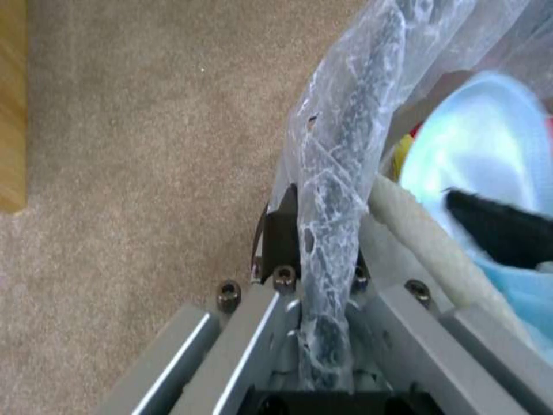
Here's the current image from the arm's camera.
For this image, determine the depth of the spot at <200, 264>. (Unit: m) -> 0.358 m
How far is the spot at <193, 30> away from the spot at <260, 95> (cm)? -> 16.1 cm
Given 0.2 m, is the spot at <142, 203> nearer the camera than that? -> nope
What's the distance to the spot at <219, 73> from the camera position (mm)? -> 447 mm
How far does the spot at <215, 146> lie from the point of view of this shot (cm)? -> 40.8 cm
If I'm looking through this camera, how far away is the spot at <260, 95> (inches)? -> 16.9 in
